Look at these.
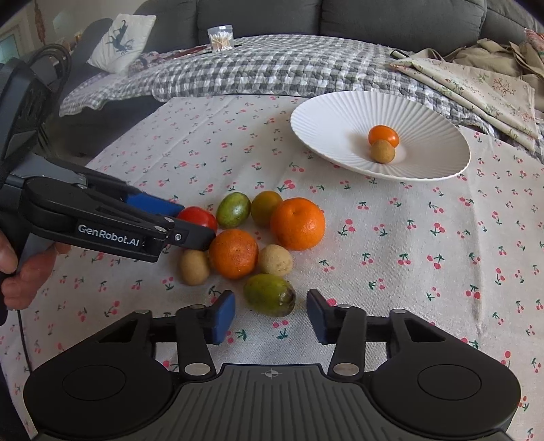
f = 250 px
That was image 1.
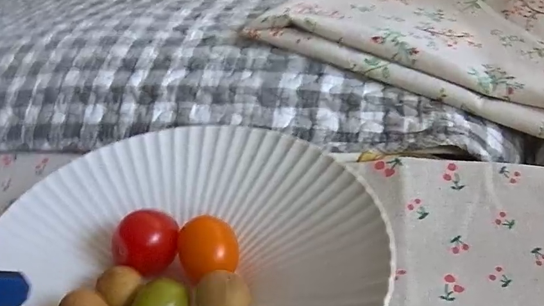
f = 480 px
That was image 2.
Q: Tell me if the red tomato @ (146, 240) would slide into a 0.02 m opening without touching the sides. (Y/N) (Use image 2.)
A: N.
